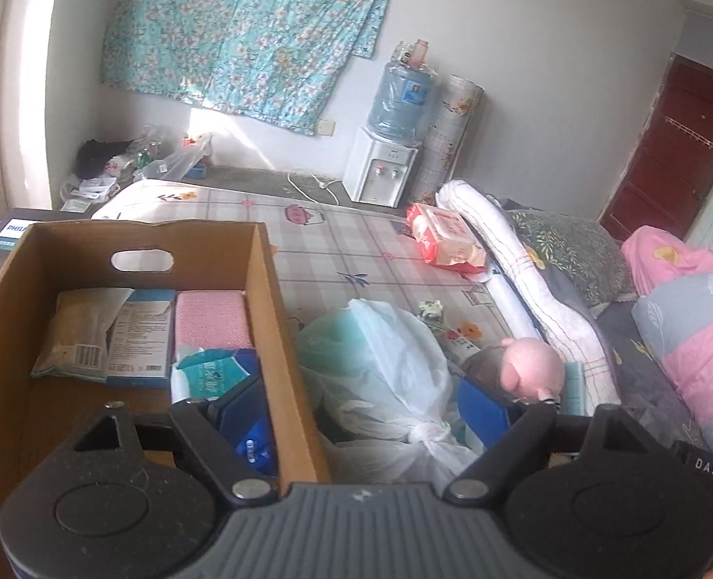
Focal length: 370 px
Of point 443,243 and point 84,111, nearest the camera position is point 443,243.
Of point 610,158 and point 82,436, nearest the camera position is point 82,436.
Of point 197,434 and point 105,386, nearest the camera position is point 197,434.
